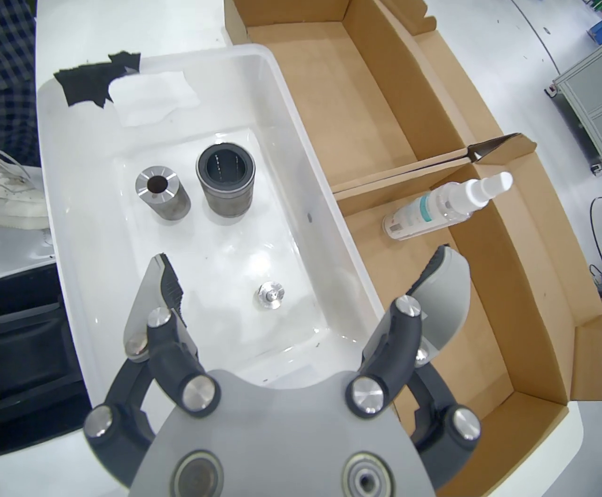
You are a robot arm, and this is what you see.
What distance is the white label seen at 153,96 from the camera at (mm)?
202 millimeters from the camera.
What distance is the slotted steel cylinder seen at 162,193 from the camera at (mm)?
202 millimeters from the camera.
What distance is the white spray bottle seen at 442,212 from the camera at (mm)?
206 millimeters from the camera.
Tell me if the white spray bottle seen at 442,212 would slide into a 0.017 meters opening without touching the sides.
No.
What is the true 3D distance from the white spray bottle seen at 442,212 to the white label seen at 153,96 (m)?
Roughly 0.294 meters in a straight line.
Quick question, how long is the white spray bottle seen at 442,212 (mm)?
Around 138 millimeters long.
